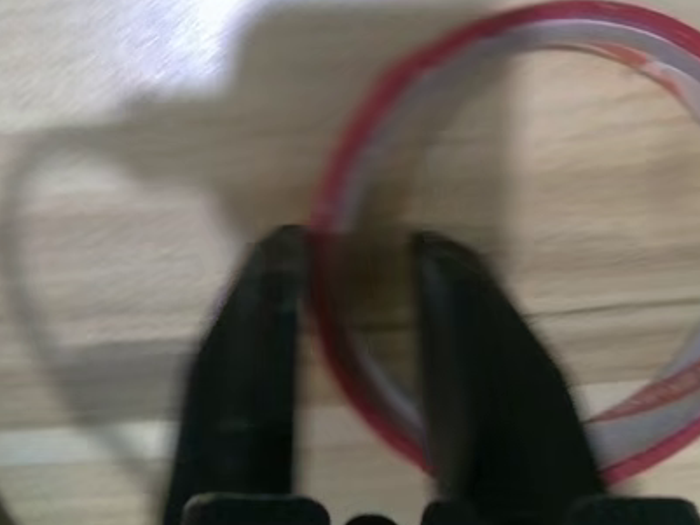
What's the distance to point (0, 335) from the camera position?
Roughly 138 millimetres from the viewpoint.
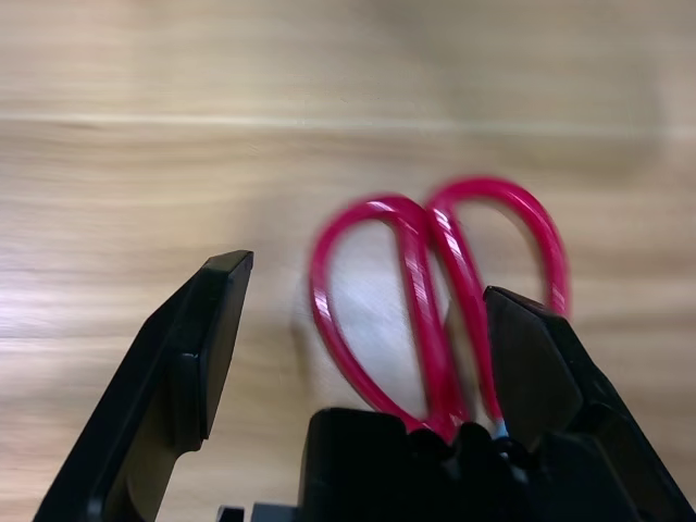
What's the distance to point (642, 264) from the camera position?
Roughly 148 millimetres from the viewpoint.
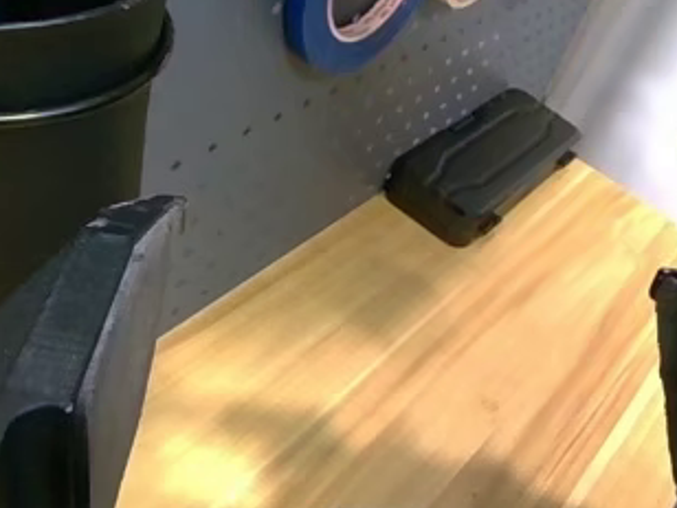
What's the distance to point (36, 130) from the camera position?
Roughly 174 millimetres from the viewpoint.
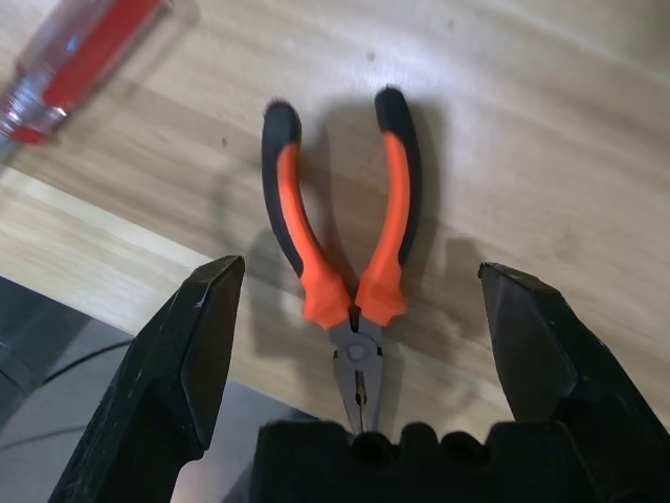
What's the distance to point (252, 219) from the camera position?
Roughly 189 millimetres from the viewpoint.
